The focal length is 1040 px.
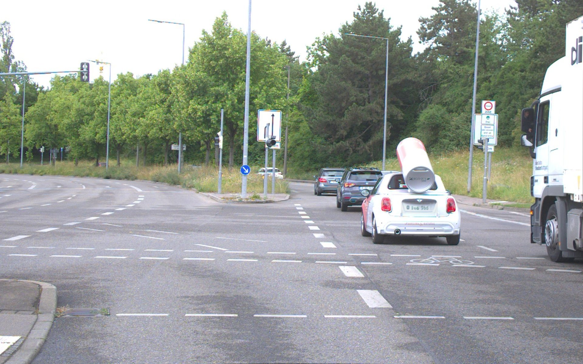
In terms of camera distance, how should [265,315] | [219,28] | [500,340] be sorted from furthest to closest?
[219,28] → [265,315] → [500,340]

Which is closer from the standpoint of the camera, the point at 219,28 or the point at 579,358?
the point at 579,358

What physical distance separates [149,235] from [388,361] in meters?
14.5

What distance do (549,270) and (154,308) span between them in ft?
22.8

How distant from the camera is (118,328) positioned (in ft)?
31.3

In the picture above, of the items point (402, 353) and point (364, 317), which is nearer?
point (402, 353)

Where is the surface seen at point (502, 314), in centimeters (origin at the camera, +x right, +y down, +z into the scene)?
(215, 134, 1063)

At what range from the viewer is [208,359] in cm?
801

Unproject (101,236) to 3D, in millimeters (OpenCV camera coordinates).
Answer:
(-3933, 1115, 21581)

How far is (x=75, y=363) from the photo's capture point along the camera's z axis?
786 centimetres

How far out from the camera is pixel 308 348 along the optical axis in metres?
8.55

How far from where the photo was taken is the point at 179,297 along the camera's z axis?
11513 mm

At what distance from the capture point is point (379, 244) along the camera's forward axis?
67.0 feet

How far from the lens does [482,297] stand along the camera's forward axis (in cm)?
1195

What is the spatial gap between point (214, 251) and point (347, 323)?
8.39 meters

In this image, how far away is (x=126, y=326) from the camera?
9.62 meters

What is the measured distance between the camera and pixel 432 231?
19.7 m

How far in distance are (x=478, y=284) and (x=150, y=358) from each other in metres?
6.27

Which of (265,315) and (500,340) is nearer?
(500,340)

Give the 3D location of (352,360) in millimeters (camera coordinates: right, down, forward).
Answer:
(471, 1375, 8085)

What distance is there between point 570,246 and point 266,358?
360 inches

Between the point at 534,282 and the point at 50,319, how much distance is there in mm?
6683

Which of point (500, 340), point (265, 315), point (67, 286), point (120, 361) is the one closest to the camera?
point (120, 361)
